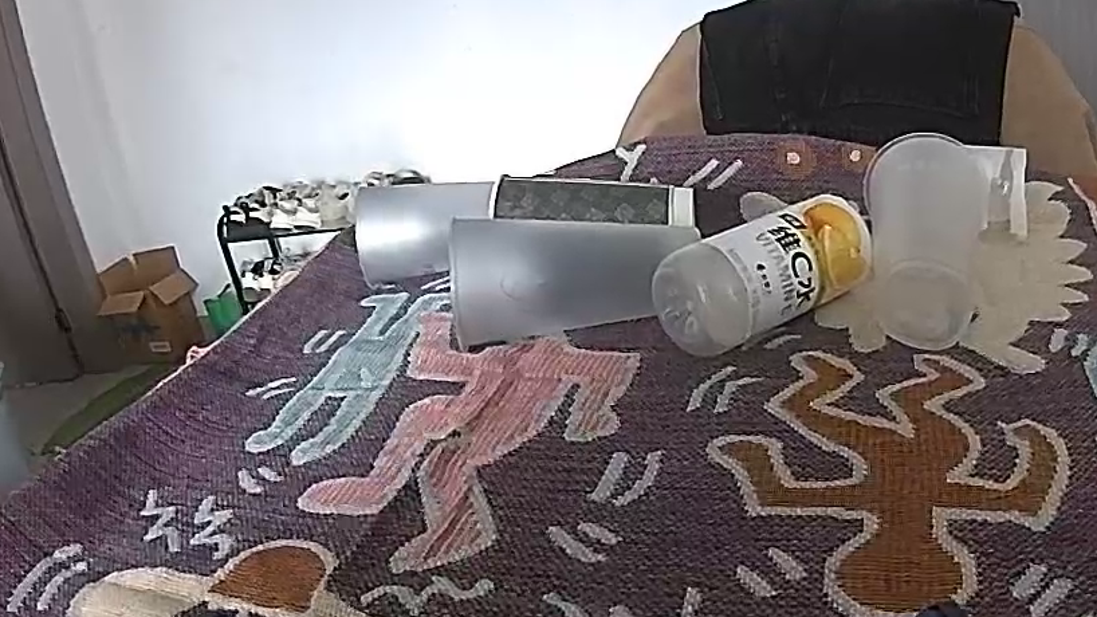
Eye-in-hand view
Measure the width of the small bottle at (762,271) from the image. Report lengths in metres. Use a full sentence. Measured across, the small bottle at (762,271) comes to 0.06 metres.
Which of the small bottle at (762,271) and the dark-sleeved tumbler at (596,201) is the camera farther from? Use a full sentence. Between the small bottle at (762,271) and the dark-sleeved tumbler at (596,201), the more distant from the lens is the dark-sleeved tumbler.
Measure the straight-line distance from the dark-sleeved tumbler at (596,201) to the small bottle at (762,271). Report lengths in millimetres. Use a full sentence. The actual distance between the dark-sleeved tumbler at (596,201) and the small bottle at (762,271) is close to 151 millimetres.
